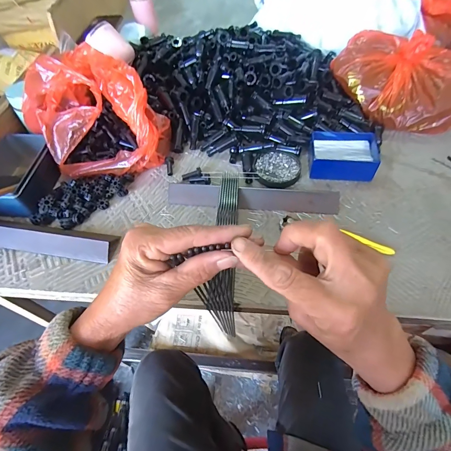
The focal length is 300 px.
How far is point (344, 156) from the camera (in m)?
0.51
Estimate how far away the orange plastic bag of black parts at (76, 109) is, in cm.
53.9
